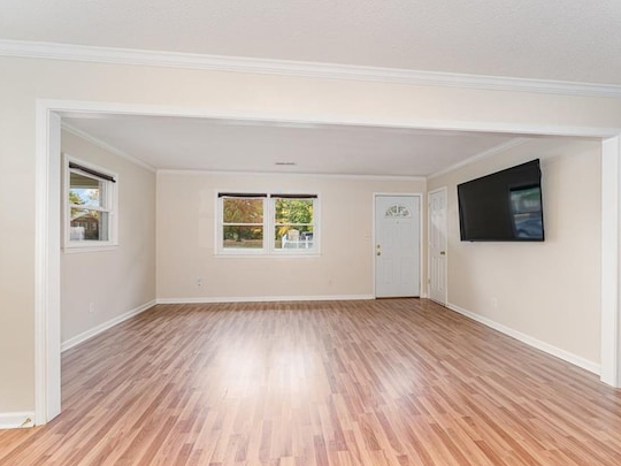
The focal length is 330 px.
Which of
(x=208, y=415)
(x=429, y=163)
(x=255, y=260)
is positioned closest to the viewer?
(x=208, y=415)

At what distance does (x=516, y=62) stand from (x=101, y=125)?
4.03 meters

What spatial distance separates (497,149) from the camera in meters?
4.26

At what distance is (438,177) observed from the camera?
6.01 m

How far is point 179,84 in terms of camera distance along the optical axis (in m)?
2.38

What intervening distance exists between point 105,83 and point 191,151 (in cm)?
244

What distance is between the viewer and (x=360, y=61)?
2317 mm

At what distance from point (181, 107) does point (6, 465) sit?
235cm

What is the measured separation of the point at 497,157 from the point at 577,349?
2504mm

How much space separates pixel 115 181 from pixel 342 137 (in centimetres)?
323

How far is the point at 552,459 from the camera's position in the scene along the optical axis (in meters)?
1.78

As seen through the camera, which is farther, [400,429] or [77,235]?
[77,235]

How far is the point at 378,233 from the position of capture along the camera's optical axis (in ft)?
21.4

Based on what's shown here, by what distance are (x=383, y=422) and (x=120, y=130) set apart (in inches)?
157

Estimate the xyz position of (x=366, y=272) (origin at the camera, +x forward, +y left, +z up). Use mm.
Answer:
(6478, -1123, -779)

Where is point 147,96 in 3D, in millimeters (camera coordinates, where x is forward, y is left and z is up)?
(2357, 1126, 952)

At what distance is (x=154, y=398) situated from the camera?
2.61m

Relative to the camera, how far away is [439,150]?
4.44m

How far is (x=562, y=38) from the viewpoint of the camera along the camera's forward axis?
1978mm

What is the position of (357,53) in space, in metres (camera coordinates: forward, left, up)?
(2.21, -0.32, 1.21)

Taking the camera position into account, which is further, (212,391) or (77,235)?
(77,235)

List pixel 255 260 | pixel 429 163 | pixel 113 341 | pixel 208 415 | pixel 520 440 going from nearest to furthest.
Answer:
pixel 520 440
pixel 208 415
pixel 113 341
pixel 429 163
pixel 255 260

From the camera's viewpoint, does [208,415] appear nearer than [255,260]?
Yes
